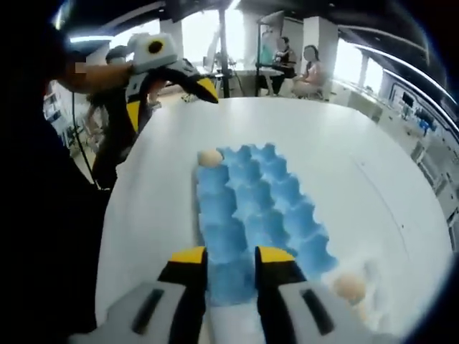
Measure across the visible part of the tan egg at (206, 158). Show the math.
Real size ~ 3.9 cm
Edges: (198, 158), (222, 158)
Size in pixels = 222 - 198 = 24 px
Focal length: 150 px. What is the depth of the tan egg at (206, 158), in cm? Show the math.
Distance = focal length * real size / size in pixels = 150 * 3.9 / 24 = 24.4 cm
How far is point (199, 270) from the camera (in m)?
0.069
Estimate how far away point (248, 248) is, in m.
0.140
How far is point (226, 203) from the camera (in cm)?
19.2
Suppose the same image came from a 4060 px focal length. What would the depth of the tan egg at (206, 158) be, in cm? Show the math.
Distance = focal length * real size / size in pixels = 4060 * 3.9 / 24 = 659.8 cm
